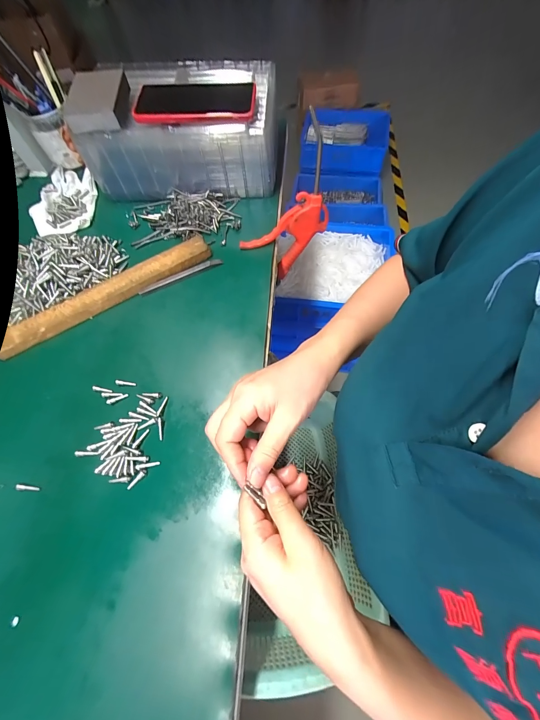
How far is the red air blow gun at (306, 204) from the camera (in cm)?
41.3
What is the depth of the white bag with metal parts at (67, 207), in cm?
50.4
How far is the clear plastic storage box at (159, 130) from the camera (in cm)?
47.9
